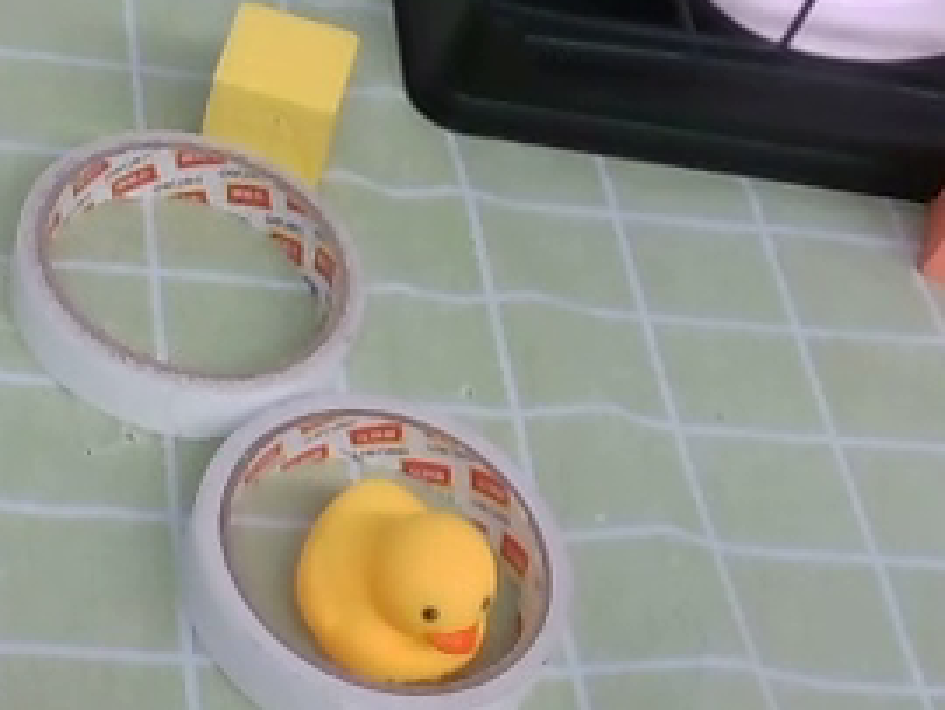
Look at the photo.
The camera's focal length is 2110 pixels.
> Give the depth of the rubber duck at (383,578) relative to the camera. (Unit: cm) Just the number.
48.5
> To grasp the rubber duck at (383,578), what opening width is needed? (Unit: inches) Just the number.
1.9
